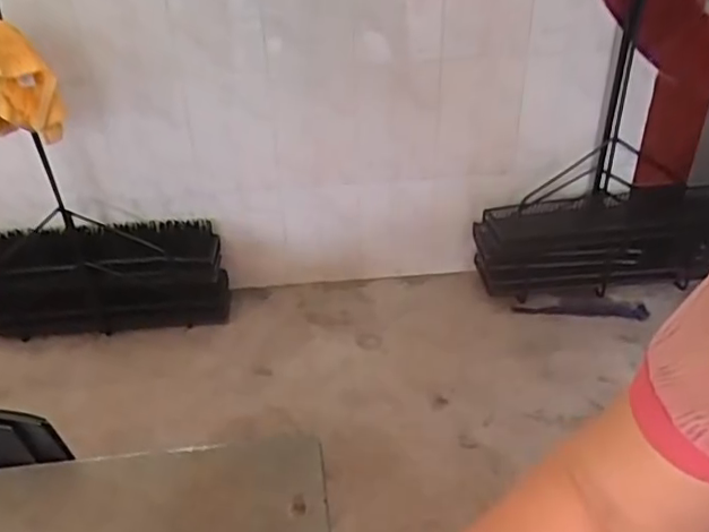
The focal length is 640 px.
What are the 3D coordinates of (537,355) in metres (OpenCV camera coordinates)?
(0.442, 0.218, 1.560)

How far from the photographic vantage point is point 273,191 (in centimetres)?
164.9

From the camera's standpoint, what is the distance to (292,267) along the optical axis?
6.058 ft

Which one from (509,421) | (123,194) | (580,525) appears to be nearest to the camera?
(580,525)

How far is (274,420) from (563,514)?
1.14 metres

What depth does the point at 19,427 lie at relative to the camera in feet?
1.92

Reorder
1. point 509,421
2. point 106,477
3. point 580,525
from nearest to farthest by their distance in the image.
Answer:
point 580,525 < point 106,477 < point 509,421

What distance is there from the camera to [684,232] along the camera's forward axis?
1660mm

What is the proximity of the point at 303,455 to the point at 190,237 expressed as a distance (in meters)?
1.12

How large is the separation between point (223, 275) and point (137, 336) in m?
0.27

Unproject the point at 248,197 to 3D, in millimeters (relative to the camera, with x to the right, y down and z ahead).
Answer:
(-278, -179, 1653)

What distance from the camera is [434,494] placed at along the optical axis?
124.5 cm

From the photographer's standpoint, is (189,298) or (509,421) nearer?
(509,421)

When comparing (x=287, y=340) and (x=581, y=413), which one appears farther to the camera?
(x=287, y=340)

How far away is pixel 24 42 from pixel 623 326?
1501 millimetres

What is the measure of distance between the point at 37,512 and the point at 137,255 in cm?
101.3

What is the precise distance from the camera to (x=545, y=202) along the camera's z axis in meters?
1.75

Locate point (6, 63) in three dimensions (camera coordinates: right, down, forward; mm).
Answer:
(-605, -351, 1082)

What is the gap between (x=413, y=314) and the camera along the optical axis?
1.67m

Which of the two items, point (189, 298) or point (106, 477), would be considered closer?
point (106, 477)

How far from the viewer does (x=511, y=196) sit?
176.5 cm

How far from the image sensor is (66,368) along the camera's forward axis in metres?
1.53

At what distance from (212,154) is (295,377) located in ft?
1.89
